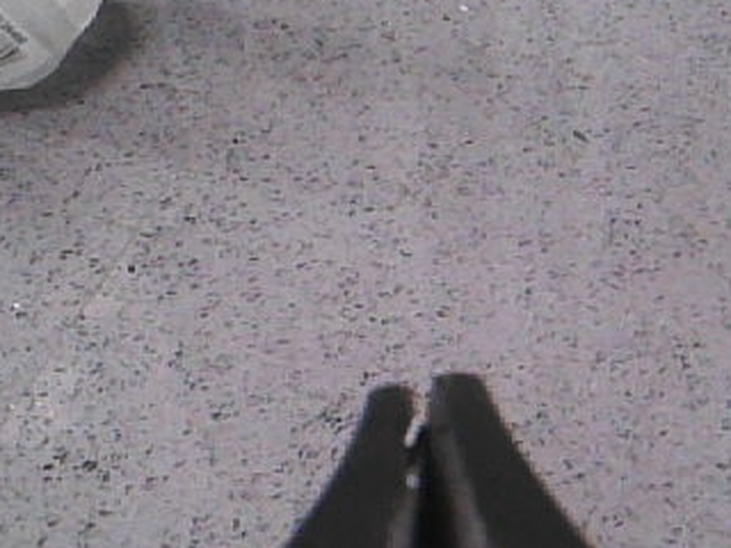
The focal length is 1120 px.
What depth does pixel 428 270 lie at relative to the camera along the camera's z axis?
34.3cm

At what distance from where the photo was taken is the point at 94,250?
1.163 ft

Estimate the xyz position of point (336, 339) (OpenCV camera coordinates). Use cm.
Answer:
(-0.8, 1.9, 32.8)

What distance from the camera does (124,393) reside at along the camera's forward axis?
1.053ft

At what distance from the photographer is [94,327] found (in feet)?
1.10

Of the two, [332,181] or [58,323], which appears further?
[332,181]

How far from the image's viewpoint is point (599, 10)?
0.42m

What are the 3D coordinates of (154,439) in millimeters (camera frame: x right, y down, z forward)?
(-56, 44, 311)

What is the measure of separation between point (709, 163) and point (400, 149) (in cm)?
10.2

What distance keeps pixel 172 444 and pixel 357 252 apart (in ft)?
0.27

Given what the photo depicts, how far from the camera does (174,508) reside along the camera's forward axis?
29.9 centimetres

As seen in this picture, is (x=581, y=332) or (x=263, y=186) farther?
(x=263, y=186)

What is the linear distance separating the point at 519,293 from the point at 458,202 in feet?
0.13

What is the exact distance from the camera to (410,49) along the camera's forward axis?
40.9 cm

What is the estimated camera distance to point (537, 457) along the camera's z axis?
30.1cm

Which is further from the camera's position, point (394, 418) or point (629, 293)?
point (629, 293)

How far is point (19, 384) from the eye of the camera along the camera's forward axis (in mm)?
324

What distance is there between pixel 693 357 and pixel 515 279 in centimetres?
5.6

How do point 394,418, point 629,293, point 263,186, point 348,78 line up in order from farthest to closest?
point 348,78
point 263,186
point 629,293
point 394,418

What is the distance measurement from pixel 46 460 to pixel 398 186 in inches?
5.26

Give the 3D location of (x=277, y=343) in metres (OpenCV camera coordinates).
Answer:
(-0.025, 0.020, 0.329)

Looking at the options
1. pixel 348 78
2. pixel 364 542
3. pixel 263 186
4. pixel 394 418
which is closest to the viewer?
pixel 364 542

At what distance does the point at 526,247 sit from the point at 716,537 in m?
0.10
